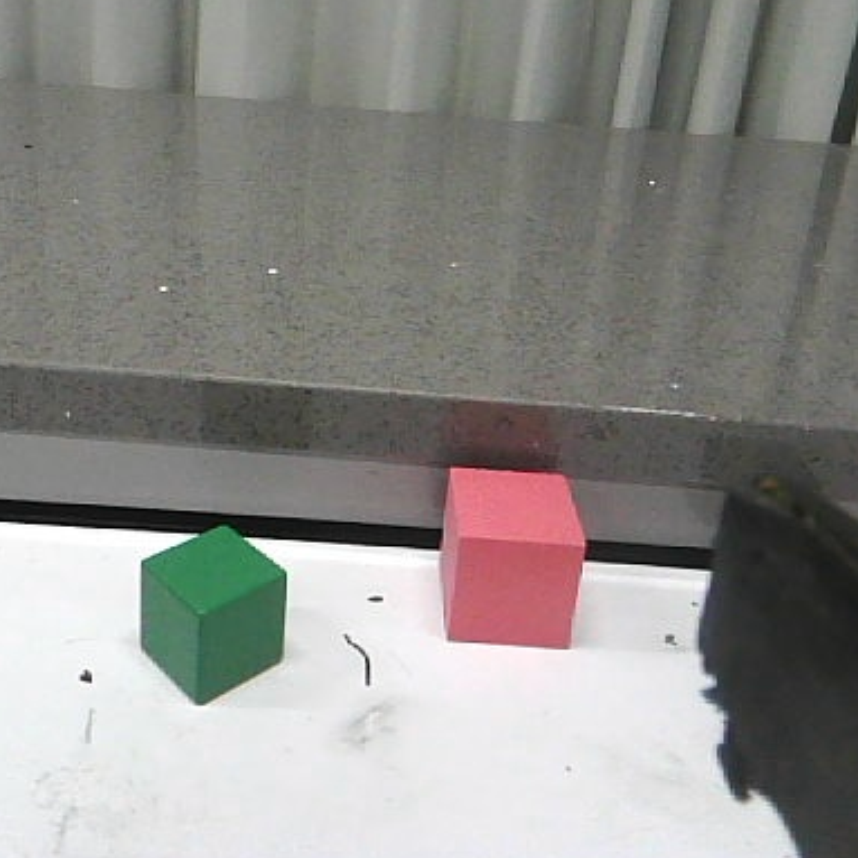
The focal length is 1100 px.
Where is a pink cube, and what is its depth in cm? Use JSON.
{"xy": [514, 538], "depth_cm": 50.7}
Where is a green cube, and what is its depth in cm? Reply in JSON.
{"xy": [209, 594], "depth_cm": 47.3}
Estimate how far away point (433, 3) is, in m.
1.11
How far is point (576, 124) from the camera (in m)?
1.17
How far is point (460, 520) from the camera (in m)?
0.52
